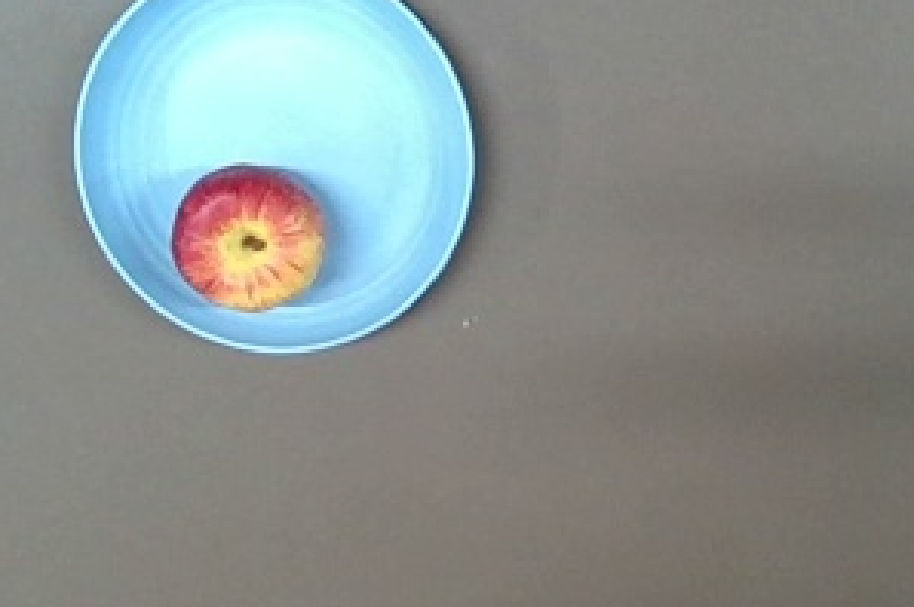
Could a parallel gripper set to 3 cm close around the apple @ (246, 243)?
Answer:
No.
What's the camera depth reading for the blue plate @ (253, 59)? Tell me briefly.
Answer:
It's about 60.3 cm away.
